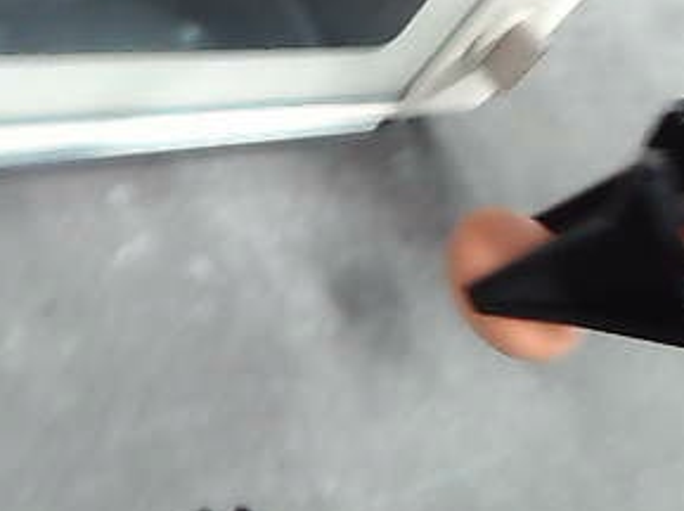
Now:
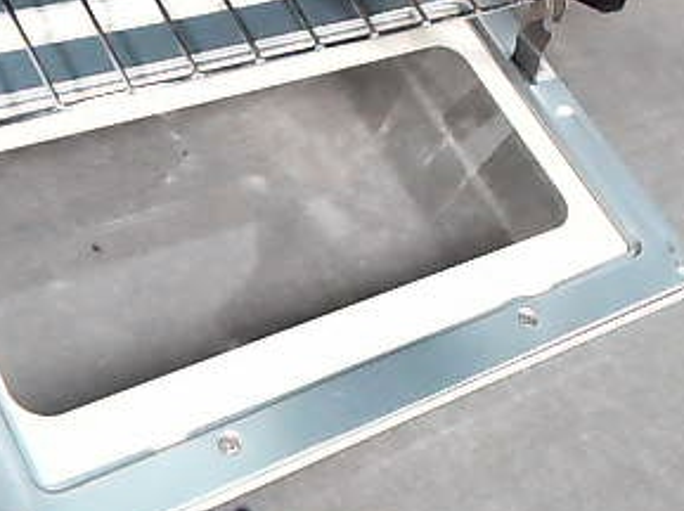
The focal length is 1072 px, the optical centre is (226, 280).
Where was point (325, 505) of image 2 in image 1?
out of view
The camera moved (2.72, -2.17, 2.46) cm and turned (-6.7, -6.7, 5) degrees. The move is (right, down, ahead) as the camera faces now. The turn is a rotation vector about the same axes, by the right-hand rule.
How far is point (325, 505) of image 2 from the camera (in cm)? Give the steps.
Same point in image 1: out of view, so can't triangulate
Depth ≈ 35.9 cm
